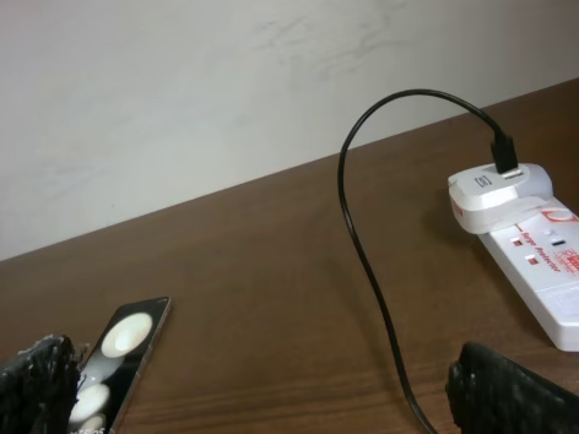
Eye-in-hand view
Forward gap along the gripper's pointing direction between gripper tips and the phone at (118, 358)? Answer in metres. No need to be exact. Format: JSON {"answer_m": 0.22}
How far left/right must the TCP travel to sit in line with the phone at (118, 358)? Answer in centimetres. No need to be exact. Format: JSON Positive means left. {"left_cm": 15}
